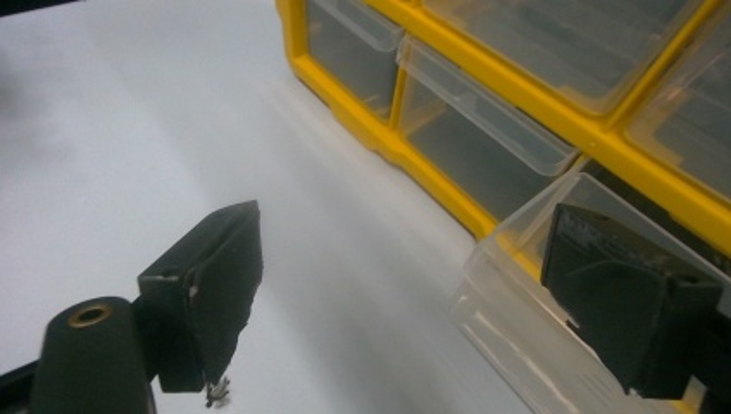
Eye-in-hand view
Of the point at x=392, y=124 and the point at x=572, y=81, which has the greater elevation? The point at x=572, y=81
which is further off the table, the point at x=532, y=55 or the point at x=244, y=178 The point at x=532, y=55
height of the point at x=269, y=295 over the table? 0.0 centimetres
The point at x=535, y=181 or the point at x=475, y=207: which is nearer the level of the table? The point at x=475, y=207
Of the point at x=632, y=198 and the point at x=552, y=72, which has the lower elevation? The point at x=632, y=198
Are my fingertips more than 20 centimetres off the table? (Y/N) N
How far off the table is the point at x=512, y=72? 12.0 centimetres
